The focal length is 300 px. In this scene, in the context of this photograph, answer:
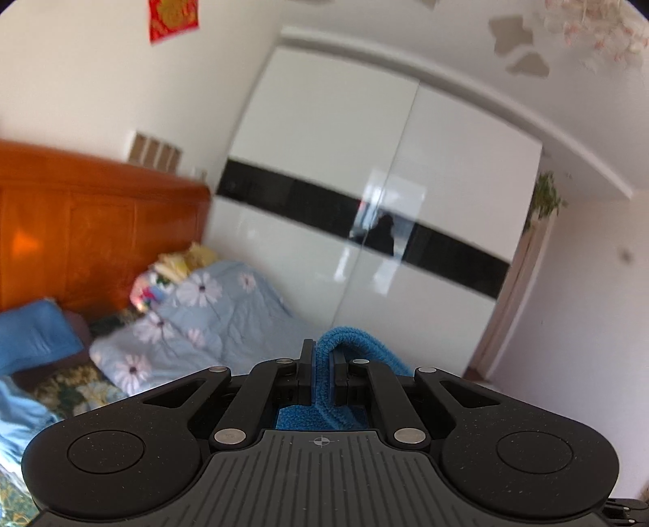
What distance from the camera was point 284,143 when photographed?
1831 mm

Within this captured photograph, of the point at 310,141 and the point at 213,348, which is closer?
the point at 213,348

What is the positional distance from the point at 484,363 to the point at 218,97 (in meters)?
3.73

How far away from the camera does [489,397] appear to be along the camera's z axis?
0.07m

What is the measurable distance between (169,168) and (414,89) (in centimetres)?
159.0

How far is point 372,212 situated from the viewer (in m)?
1.83

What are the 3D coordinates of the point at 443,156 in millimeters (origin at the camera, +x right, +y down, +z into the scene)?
(770, -773, 1702)

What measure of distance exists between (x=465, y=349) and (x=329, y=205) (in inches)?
51.97

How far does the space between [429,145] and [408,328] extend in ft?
3.89

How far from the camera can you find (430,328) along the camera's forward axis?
1.88 m

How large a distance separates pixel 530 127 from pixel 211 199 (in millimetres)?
2331

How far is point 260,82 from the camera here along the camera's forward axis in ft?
5.84

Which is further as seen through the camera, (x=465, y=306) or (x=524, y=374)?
(x=524, y=374)

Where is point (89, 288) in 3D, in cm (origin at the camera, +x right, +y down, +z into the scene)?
(-88.0, 3.8, 90.8)

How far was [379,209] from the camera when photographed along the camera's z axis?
1.82 metres

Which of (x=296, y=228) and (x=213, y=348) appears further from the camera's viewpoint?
(x=296, y=228)

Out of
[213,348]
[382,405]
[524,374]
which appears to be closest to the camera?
[382,405]

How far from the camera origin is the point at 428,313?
1871 mm

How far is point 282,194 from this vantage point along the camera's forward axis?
1.89 meters

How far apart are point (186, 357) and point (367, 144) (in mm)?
1570

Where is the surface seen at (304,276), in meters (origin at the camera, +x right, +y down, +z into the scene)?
(-0.108, -0.017, 1.942)

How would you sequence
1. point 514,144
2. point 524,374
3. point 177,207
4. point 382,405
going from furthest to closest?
point 524,374 > point 514,144 > point 177,207 > point 382,405

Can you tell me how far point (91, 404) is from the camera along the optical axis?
624mm
